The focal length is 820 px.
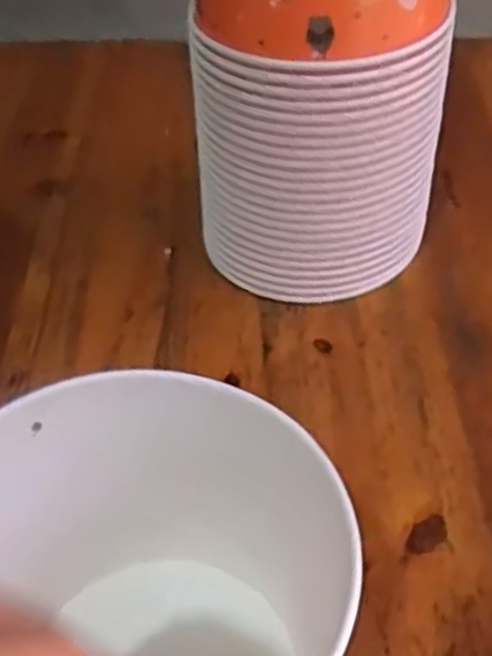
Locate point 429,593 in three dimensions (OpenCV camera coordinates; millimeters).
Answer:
(92, 134, 415)

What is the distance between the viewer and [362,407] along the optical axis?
502mm

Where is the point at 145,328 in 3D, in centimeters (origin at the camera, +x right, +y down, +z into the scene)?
(-6.8, 0.0, 55.4)

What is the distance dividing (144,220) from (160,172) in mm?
64

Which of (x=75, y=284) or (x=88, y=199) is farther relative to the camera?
(x=88, y=199)

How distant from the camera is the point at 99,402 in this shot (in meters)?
0.354

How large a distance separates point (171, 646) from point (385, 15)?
341 mm

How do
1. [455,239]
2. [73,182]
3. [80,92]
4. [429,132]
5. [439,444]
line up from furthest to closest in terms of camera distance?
[80,92], [73,182], [455,239], [429,132], [439,444]

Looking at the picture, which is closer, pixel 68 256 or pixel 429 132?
pixel 429 132

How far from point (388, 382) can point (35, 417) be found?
0.810 feet

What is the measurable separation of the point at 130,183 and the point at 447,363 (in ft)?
1.019

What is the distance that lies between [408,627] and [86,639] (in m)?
0.156

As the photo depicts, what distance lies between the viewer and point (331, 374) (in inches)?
20.51

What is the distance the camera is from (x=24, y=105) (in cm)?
75.6

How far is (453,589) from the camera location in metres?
0.416

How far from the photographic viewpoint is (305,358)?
0.530 m

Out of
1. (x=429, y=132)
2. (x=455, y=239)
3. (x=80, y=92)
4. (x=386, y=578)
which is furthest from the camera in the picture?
(x=80, y=92)

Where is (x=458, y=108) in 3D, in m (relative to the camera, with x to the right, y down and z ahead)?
(0.190, -0.197, 0.727)

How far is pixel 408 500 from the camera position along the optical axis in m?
0.453

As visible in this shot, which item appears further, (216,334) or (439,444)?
(216,334)

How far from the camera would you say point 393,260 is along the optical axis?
57.7 cm

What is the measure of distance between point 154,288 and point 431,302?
194mm

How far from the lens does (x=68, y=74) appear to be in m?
0.802
